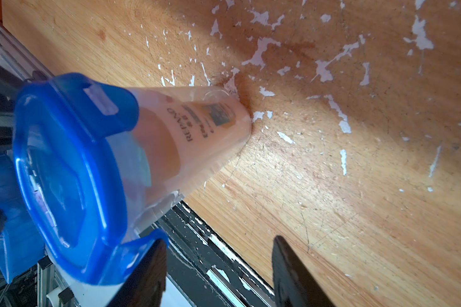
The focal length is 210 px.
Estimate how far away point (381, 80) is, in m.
0.14
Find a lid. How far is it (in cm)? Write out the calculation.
Pixel: (70, 111)
Edges: (63, 75), (109, 284)
Size in the image = √((109 - 63)² + (284 - 75)²) = 214 px
Actual size ≈ 8.4 cm
Depth = focal length · actual size / size in the image = 210 · 8.4 / 214 = 8.2 cm
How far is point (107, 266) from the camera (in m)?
0.08
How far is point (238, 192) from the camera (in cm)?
22.0
